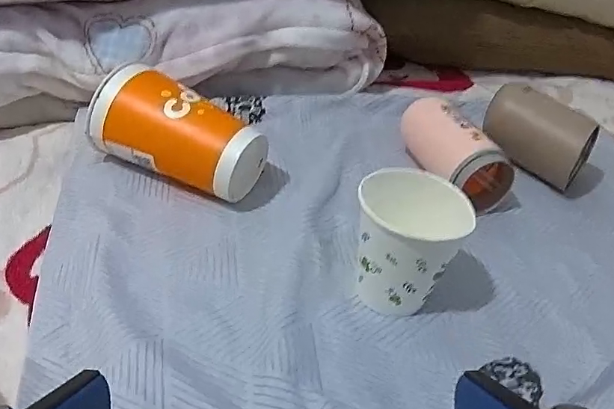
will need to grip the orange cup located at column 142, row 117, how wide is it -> I'd put it at 7.0 centimetres.
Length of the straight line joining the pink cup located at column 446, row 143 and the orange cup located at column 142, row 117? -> That's roughly 25.1 centimetres.
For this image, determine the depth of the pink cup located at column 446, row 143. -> It's 45.0 centimetres away.
